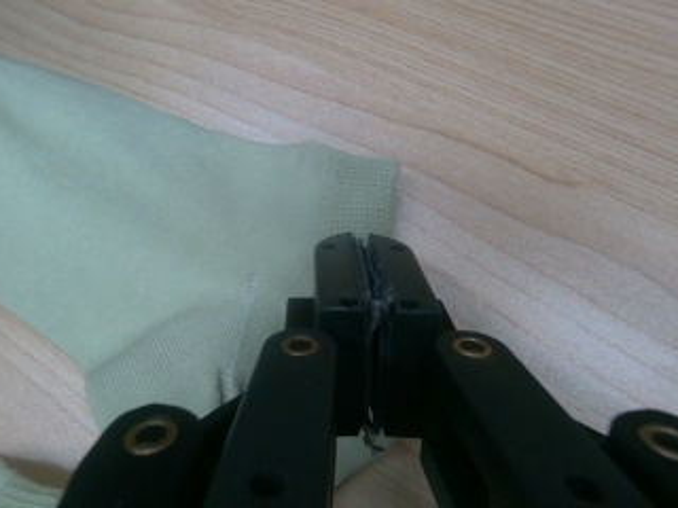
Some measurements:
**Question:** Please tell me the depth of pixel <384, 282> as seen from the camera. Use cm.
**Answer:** around 8.7 cm

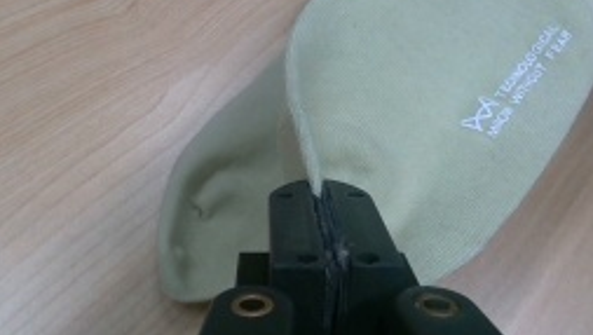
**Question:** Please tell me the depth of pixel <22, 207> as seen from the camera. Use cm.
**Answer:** around 18.7 cm

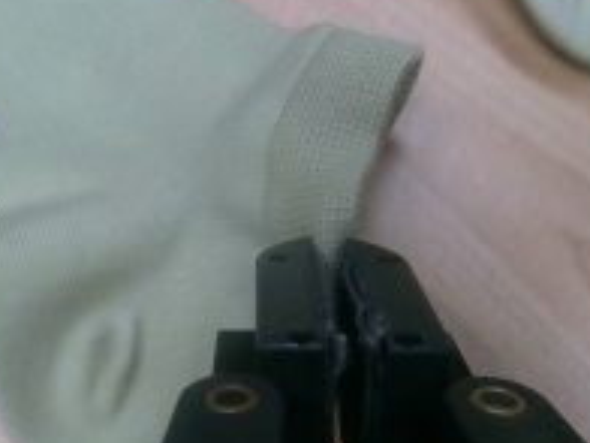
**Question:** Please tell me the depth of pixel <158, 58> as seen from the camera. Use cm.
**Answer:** around 14.2 cm

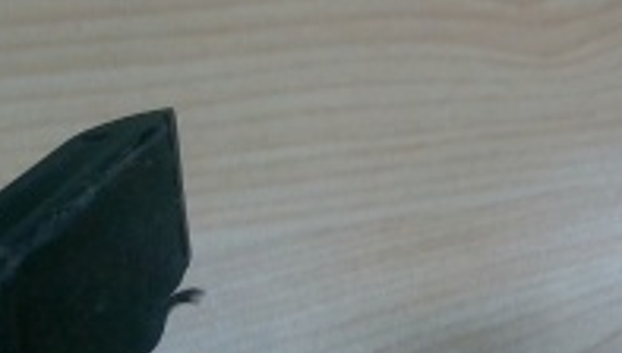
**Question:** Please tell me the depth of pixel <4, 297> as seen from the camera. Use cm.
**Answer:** around 6.3 cm

